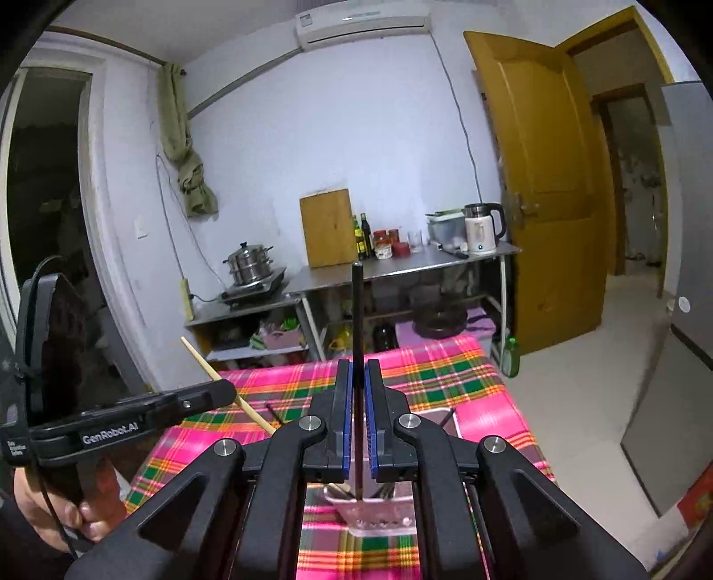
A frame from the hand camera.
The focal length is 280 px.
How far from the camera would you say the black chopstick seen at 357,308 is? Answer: Approx. 10.8 cm.
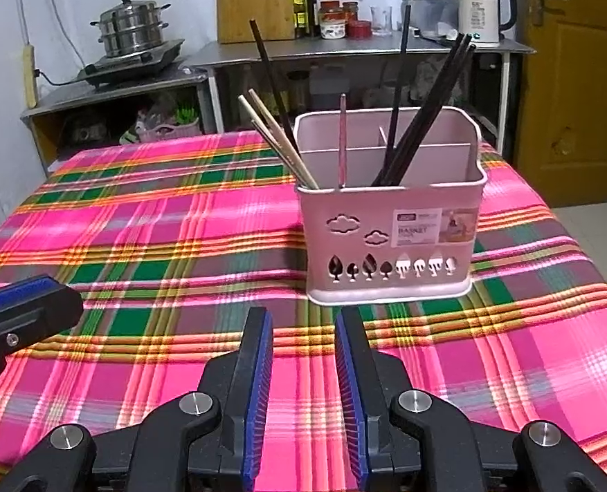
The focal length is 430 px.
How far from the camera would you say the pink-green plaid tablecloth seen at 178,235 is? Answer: Approx. 47.8 cm.
